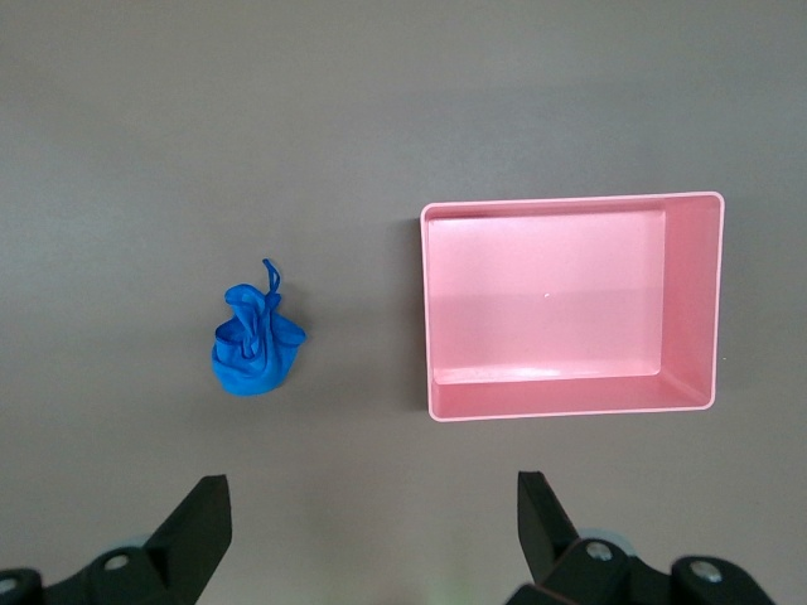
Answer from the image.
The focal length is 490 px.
* **the pink opaque bin at 570,305 width across (inches):** 13.1
* **the pink opaque bin at 570,305 distance from lens (inches):** 24.3
